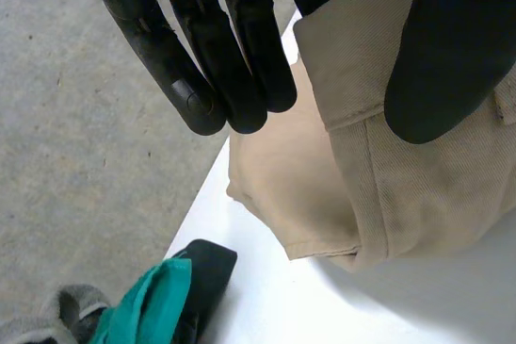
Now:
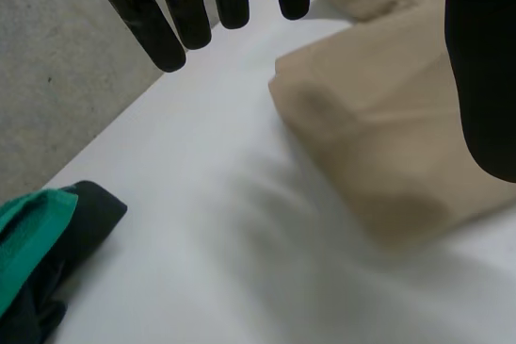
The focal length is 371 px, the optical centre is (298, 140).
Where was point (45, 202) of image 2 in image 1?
[167, 270]
